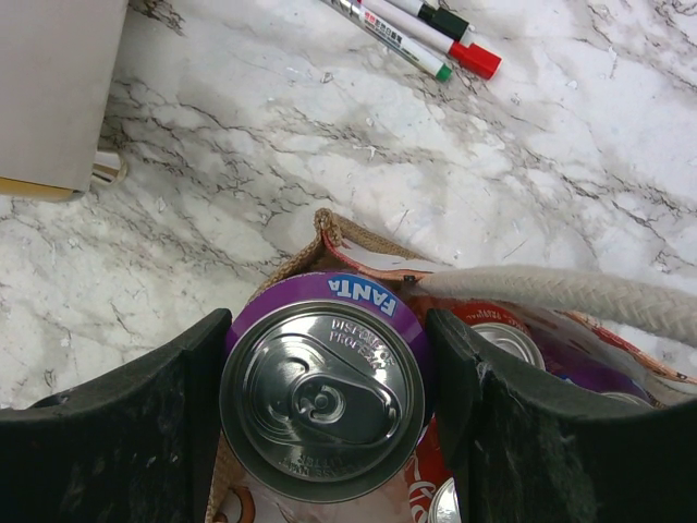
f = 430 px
What distance is there between the purple can at 328,380 and the red can at 427,473?
1) 256 mm
2) 124 mm
3) 529 mm
4) 60 mm
=> 2) 124 mm
Would a 100 mm slot accommodate the purple can at 328,380 widthwise?
1) Yes
2) No
=> 1) Yes
What's the z-distance of the red can at 427,473 from the camera?
1) 87 mm
2) 133 mm
3) 203 mm
4) 57 mm
=> 3) 203 mm
